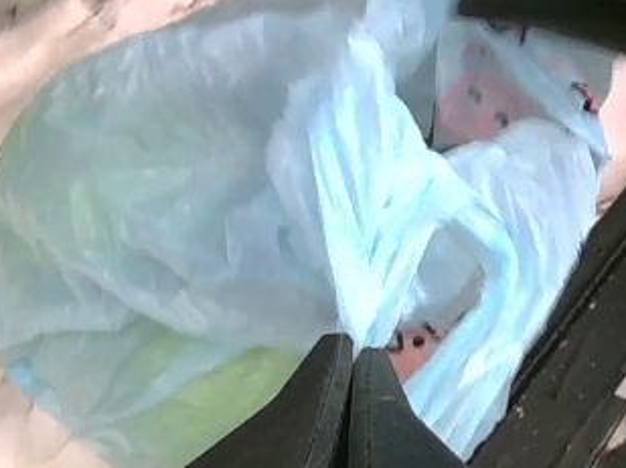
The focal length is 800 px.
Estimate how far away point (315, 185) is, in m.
0.16
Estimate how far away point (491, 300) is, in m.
0.18
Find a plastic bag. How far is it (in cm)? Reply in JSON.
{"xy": [171, 225], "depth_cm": 23.4}
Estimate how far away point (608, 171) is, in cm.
52.4
